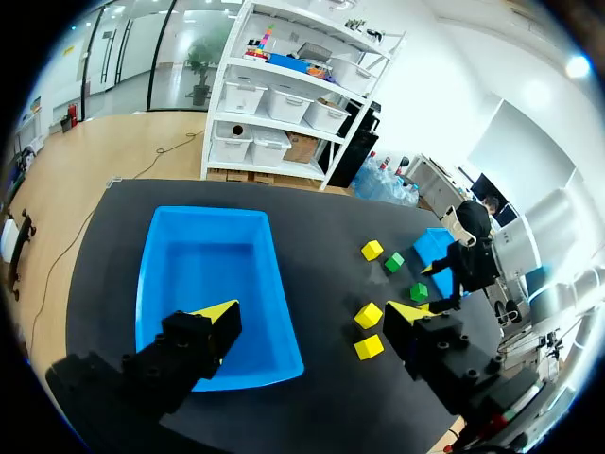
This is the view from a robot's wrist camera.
In camera coordinates, the spot at pixel column 301, row 178 has a depth of 6.2 feet.
Between the spot at pixel column 382, row 116 and the spot at pixel column 233, row 147, the lens is nearest to the spot at pixel column 233, row 147.
The camera is separated from the spot at pixel column 407, row 77 by 5.1 feet.
From the look of it, the spot at pixel column 327, row 61 is 3.8 feet from the camera.
The range from the camera to the spot at pixel column 361, row 195 is 6.6 feet.
The straight-line distance between the spot at pixel column 361, row 195 and the spot at pixel column 407, row 77 is 5.1 feet.
The camera sees the spot at pixel column 324, row 167 at a depth of 6.2 feet.
